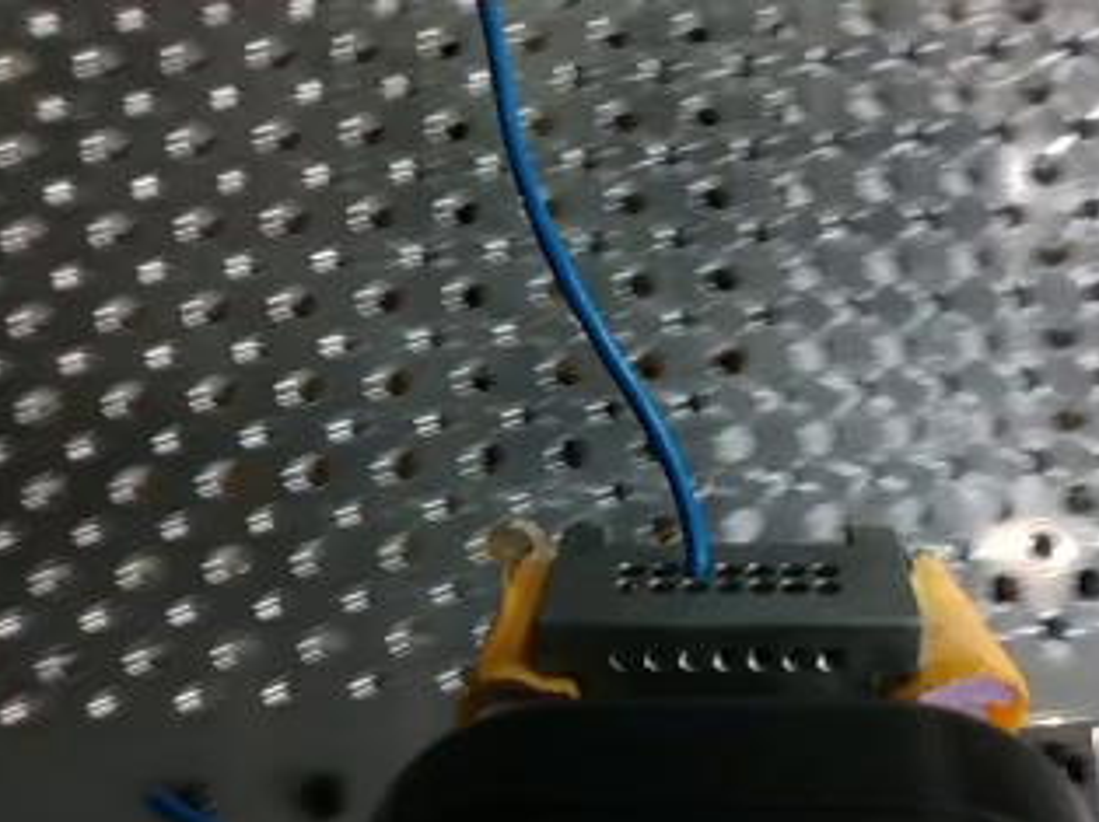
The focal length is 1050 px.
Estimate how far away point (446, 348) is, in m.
0.247
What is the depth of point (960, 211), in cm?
25.2
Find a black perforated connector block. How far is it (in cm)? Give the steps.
Position in the image: (796, 624)
Edge pixels: (540, 610), (915, 610)
Apparent span = 915 - 540 = 375 px
Real span ~ 3.9 cm
Depth = focal length * real span / apparent span = 1050 * 3.9 / 375 = 10.9 cm
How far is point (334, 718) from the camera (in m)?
0.243
